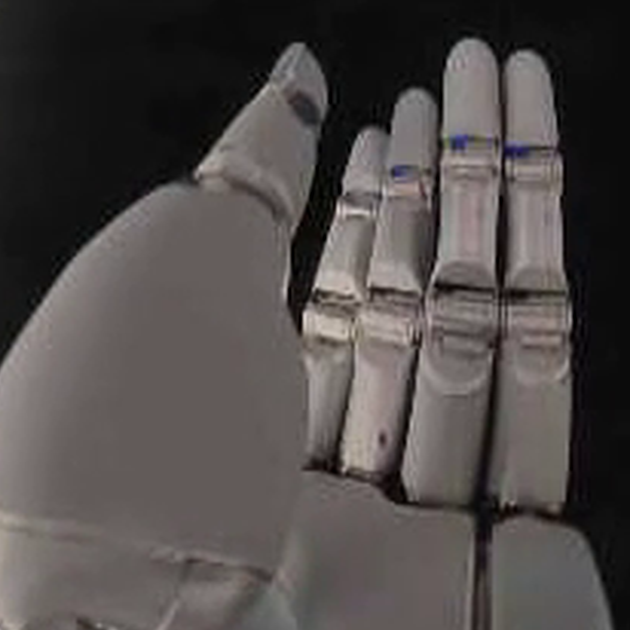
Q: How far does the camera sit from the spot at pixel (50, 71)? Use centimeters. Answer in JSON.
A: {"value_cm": 78.8}
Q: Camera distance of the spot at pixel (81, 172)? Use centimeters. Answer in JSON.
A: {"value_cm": 73.6}
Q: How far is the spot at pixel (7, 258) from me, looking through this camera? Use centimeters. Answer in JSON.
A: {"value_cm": 73.3}
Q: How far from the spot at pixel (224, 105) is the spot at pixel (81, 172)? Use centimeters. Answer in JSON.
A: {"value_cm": 33.1}
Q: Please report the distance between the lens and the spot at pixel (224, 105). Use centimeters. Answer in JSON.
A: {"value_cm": 69.7}
